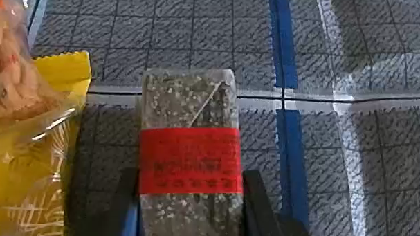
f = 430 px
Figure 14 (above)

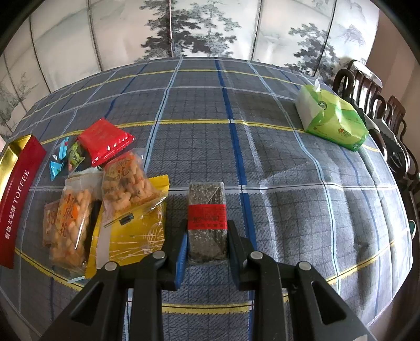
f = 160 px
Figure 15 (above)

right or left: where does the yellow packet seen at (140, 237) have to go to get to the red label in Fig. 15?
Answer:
Right.
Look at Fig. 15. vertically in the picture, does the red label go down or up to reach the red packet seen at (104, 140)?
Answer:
Up.
